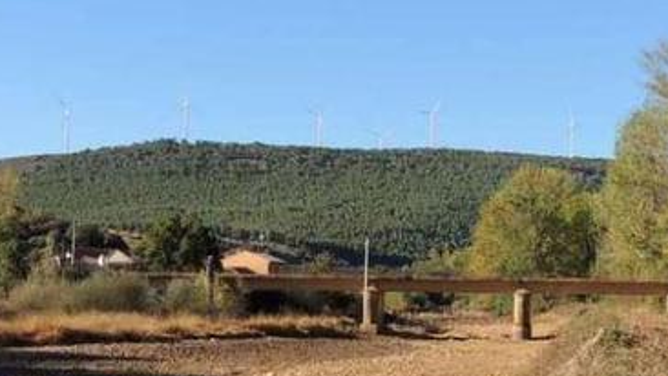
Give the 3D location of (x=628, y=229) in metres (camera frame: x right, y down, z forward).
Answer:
(13.66, 1.87, 53.02)

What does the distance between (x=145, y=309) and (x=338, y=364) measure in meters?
20.7

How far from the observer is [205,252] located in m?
80.5

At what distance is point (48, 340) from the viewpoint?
3184cm

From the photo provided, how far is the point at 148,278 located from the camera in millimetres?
47469

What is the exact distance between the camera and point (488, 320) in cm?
6882

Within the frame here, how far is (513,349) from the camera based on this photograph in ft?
101

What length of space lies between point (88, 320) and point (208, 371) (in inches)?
560

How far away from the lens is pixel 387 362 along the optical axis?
2255 cm

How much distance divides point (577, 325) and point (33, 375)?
30.6 ft

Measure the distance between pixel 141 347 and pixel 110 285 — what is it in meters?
12.6

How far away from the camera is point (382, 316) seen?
48.7 metres

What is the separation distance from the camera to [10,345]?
100ft

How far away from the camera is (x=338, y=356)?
2867 cm

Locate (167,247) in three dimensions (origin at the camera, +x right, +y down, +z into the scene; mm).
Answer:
(-10823, 3976, 78835)

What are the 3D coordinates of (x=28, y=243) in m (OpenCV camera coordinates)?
(-16.08, 3.06, 64.90)
